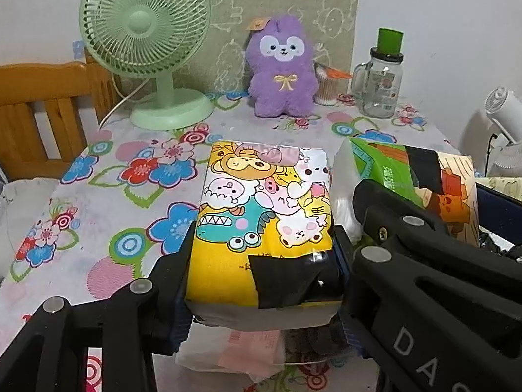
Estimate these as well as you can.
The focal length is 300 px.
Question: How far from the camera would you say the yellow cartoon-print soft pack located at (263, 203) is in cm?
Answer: 11.0 centimeters

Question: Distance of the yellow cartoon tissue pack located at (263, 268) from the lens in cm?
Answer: 9.0 centimeters

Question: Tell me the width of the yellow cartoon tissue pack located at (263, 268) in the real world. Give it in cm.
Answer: 4.7 centimeters

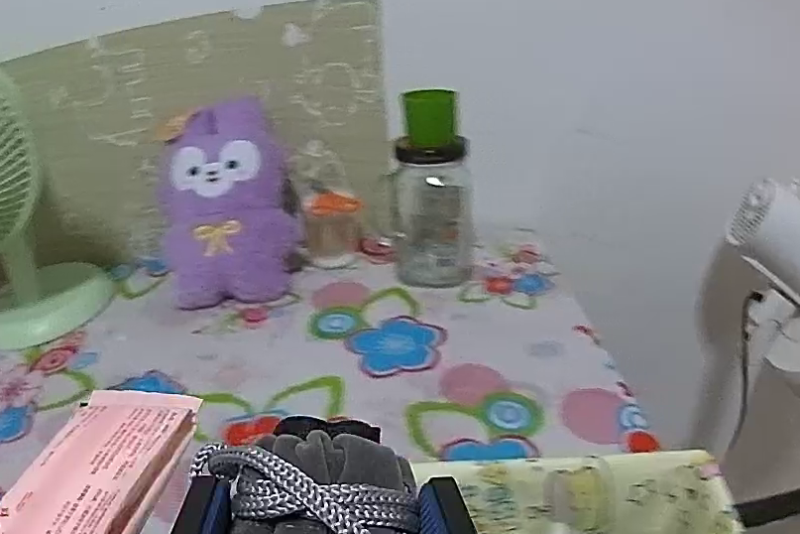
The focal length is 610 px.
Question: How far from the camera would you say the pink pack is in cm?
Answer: 12.6 centimeters

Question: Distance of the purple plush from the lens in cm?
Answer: 59.0 centimeters

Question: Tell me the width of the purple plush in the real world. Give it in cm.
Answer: 12.3 centimeters

